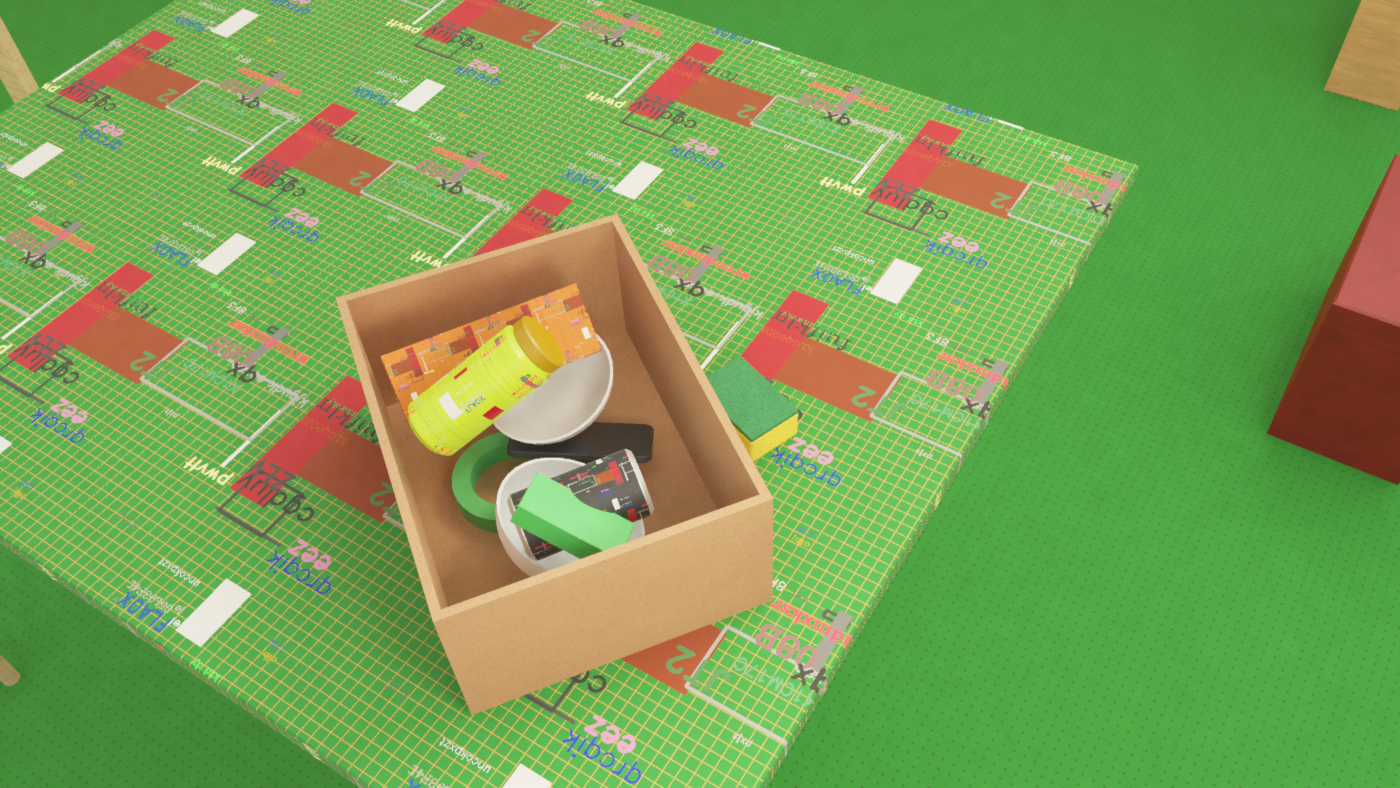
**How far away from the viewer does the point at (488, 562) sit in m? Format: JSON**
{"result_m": 1.2}

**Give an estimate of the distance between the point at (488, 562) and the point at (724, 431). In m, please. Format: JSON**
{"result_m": 0.3}

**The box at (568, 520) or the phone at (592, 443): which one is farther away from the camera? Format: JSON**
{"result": "phone"}

